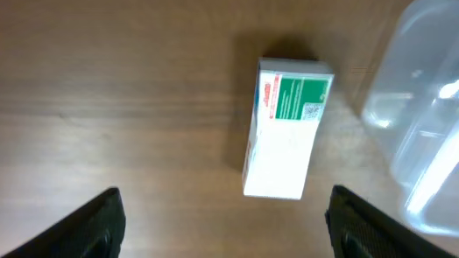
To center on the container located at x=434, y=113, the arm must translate right.
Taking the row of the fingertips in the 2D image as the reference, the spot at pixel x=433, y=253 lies below it.
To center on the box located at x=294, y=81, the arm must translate right.
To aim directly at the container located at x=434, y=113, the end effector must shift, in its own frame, down.
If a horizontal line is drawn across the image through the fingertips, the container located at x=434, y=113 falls above it.
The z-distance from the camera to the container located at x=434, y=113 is 236 mm.
